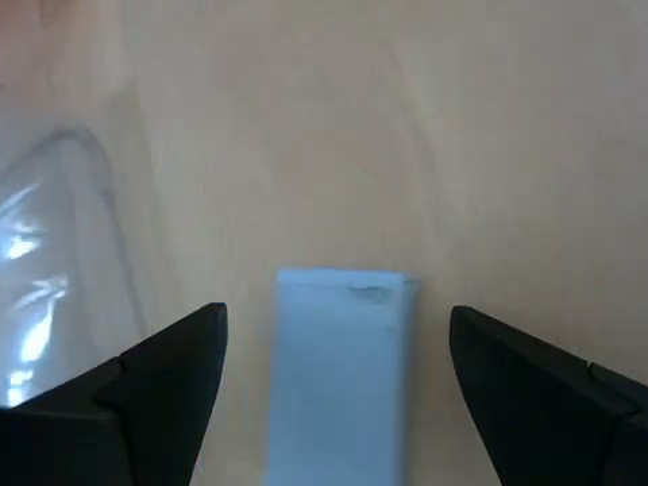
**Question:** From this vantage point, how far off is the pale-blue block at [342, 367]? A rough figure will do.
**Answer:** 4 in

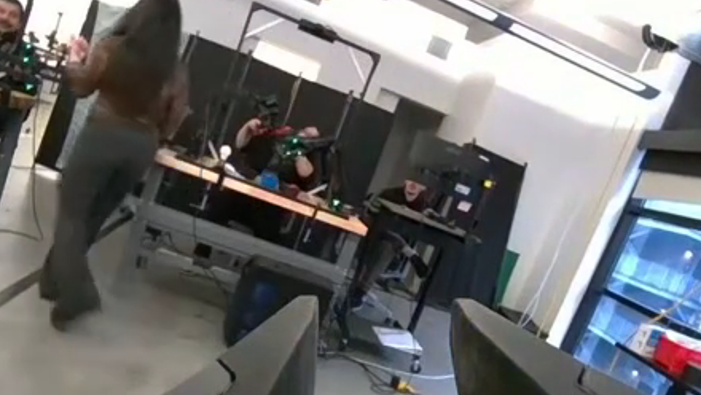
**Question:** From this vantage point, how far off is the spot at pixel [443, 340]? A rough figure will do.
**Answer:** 167 in

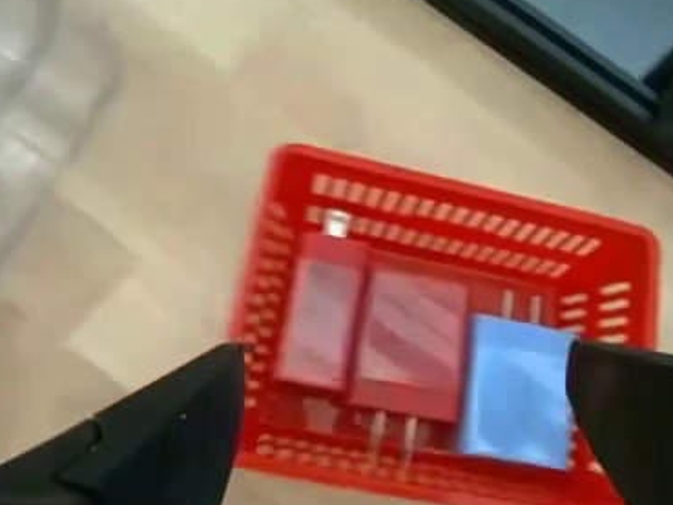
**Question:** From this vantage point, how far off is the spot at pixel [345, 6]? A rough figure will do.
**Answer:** 12 in

